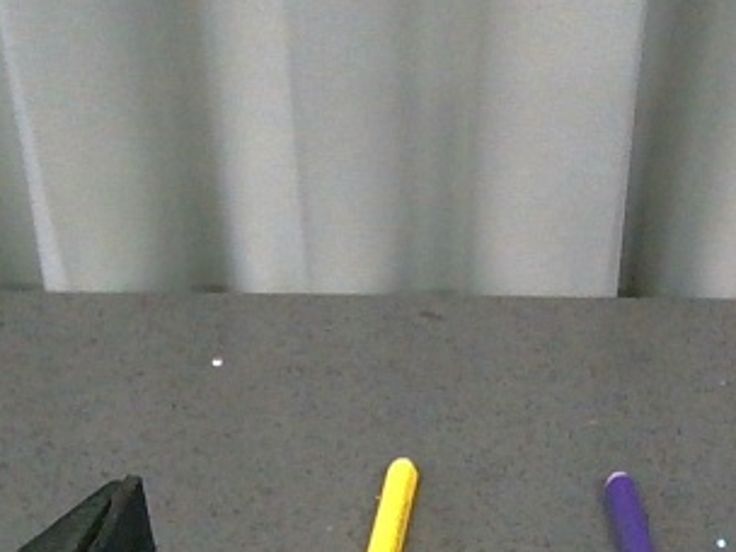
### Is point (393,395) in front of point (165,315), as seen from the camera? Reply YES or NO.
YES

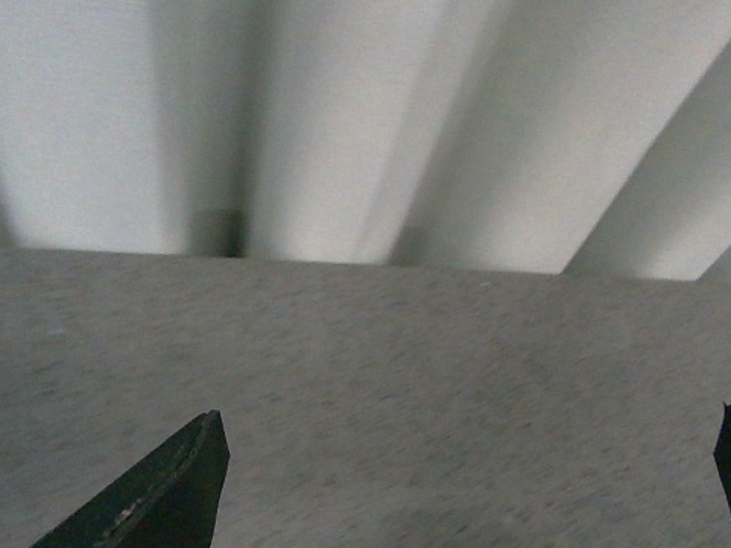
### Is point (224,343) in front of point (96,425), as seen from the camera? Reply YES or NO.
NO

